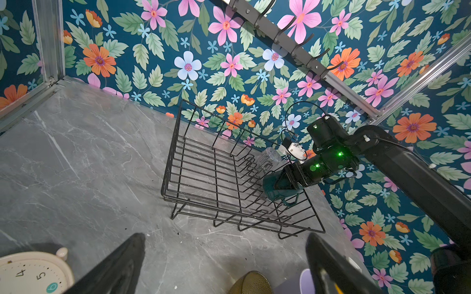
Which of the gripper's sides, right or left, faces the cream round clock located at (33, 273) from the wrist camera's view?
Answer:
left
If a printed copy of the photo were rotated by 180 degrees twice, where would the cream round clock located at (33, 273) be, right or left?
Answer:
left
